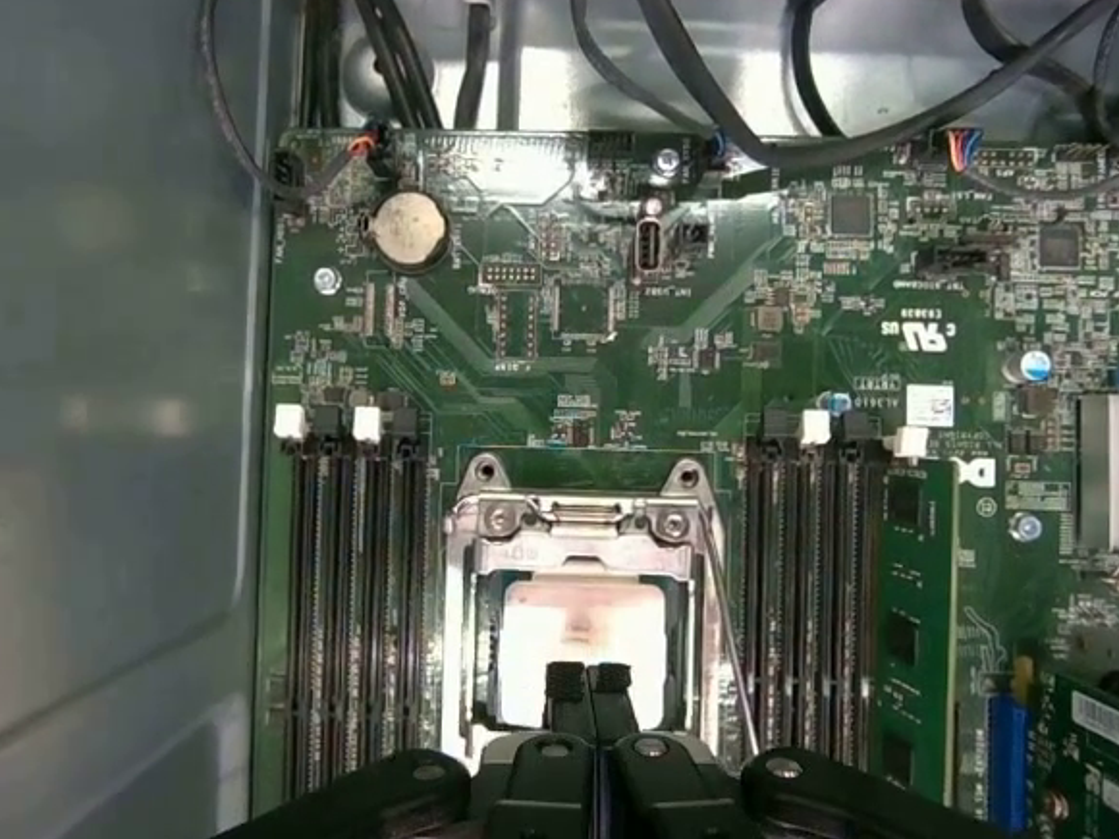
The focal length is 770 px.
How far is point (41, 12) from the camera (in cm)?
11.8
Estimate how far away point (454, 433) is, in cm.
21.3
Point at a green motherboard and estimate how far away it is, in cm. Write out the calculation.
Position in the image: (616, 342)
Opposite edges: (267, 468), (1077, 488)
Span in pixels = √((1077 − 267)² + (488 − 468)²) = 810 px
Real span ≈ 22.3 cm
Distance = focal length × real span ÷ span in pixels = 770 × 22.3 ÷ 810 = 21.2 cm
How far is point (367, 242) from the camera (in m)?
0.211
